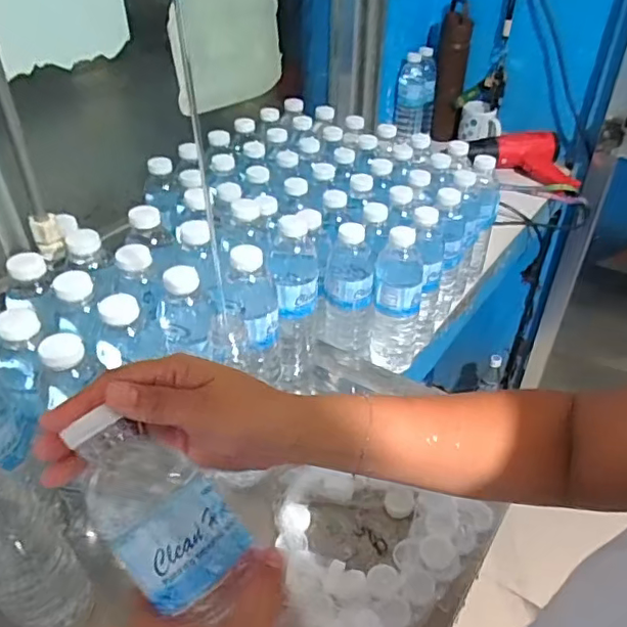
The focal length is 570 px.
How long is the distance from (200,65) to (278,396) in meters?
0.744

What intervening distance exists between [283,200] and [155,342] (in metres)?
0.358

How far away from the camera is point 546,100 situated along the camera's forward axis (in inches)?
52.00

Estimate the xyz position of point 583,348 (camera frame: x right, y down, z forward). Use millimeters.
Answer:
(1070, 141, 2163)

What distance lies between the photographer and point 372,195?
806 mm

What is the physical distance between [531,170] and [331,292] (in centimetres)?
79.8

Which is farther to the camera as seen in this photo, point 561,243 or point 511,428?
point 561,243

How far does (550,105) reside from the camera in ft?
4.336

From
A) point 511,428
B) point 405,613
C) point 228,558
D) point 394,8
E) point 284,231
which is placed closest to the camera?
point 228,558

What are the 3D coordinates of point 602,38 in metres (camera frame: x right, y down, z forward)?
(0.623, -0.583, 1.229)

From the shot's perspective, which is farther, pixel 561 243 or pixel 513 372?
pixel 513 372

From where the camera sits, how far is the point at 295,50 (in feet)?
4.958

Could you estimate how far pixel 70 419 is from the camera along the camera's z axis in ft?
1.015

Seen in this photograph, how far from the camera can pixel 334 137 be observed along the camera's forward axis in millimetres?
952

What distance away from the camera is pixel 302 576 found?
0.495m

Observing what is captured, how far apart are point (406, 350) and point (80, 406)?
557 mm

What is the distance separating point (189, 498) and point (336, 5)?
1.293 m

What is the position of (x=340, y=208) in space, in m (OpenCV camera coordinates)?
(0.038, -0.133, 0.758)

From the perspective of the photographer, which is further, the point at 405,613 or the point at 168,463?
the point at 405,613

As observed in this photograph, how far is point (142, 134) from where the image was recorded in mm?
935

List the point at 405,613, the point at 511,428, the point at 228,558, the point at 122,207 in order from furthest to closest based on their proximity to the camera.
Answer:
the point at 122,207
the point at 405,613
the point at 511,428
the point at 228,558

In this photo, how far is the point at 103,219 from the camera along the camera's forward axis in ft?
2.739

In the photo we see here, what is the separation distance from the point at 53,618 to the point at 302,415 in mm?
299
